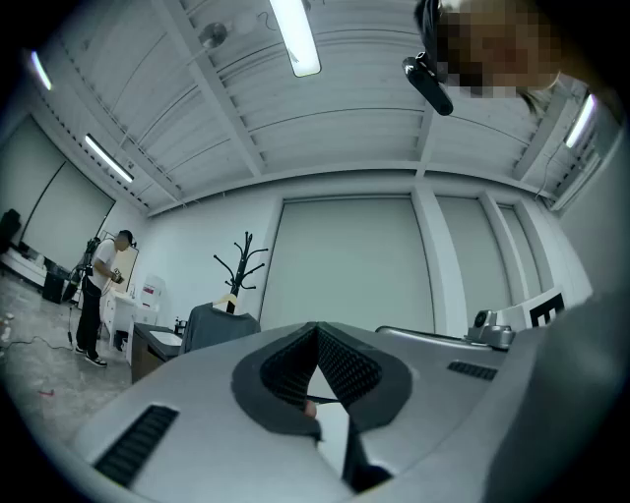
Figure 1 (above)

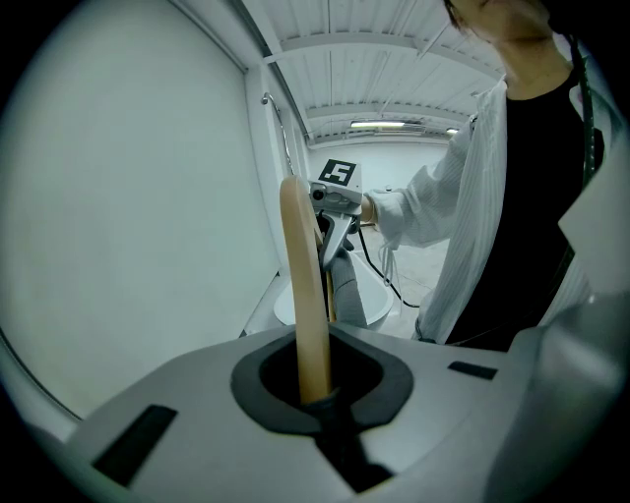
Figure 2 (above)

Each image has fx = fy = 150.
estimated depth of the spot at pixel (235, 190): 0.90 metres
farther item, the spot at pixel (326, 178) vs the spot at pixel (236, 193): The spot at pixel (236, 193)
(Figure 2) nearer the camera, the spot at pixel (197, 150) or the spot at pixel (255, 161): The spot at pixel (197, 150)
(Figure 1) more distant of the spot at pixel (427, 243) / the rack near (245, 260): The spot at pixel (427, 243)
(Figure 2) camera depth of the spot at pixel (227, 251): 0.79 metres
